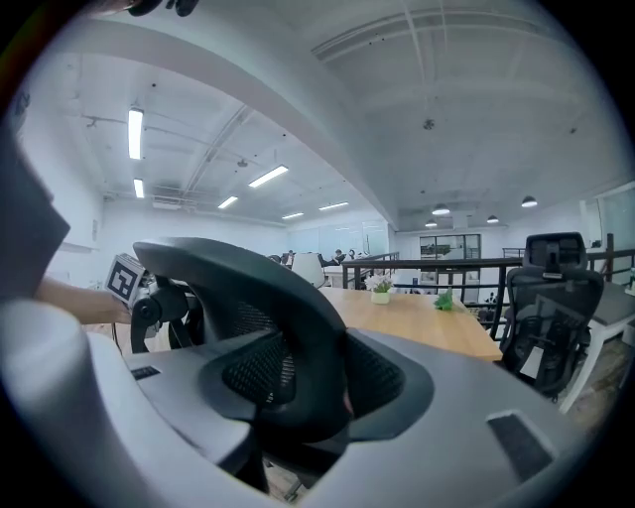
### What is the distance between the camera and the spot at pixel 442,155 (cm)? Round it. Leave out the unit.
258

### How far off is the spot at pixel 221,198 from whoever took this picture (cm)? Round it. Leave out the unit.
520

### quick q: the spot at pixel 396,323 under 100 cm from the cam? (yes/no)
yes

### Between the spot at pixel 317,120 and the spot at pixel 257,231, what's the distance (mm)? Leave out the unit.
6098

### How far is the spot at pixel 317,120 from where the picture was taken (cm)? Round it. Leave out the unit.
105

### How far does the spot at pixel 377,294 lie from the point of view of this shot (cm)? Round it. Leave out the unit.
97

